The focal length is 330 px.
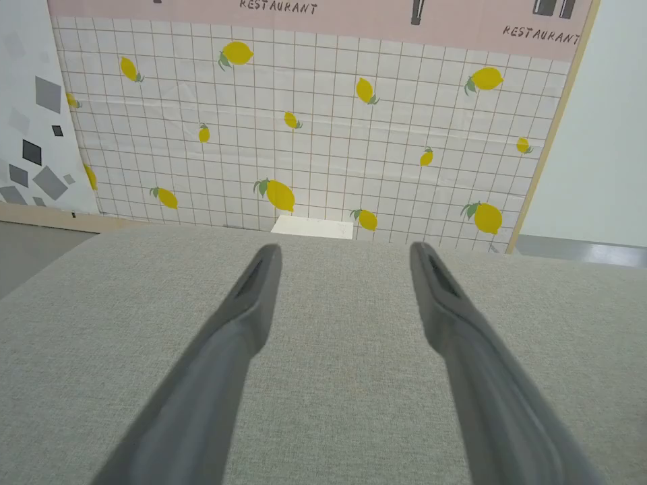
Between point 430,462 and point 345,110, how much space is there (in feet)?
2.481

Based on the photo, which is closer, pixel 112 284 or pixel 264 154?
pixel 112 284

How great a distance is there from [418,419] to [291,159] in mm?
756

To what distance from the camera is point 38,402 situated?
0.709 ft

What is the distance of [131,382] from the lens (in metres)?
0.232

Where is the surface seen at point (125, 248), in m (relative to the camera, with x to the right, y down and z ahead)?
(-0.234, 0.006, 0.394)

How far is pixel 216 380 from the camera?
0.067m

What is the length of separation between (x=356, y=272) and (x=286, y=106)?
59.3 cm

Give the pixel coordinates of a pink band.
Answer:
(375,13)

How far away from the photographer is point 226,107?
821 millimetres

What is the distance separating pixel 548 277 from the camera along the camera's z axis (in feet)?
1.238

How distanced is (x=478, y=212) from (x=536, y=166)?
0.181 meters

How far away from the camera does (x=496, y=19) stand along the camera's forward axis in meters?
0.672

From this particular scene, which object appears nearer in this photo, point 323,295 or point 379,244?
point 323,295

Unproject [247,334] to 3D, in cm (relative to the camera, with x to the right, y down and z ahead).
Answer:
(-1.8, 2.2, 8.1)

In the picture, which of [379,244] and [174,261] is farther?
[379,244]

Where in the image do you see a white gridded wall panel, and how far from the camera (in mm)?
[321,135], 833 mm

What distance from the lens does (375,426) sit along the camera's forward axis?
0.690 feet

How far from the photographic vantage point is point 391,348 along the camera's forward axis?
0.870 feet
